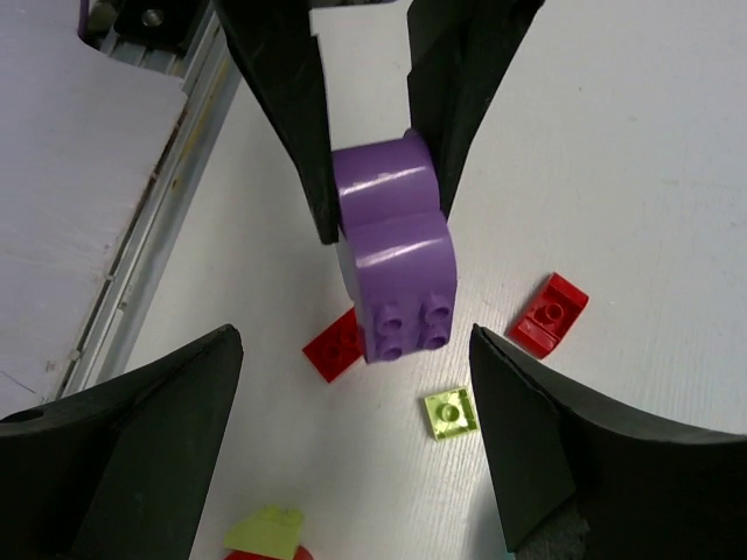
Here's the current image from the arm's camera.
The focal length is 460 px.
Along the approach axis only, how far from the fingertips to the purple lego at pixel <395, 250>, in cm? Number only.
1.7

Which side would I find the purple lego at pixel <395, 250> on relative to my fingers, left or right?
right

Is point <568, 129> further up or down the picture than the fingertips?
up

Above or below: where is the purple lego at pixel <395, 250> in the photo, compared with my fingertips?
above

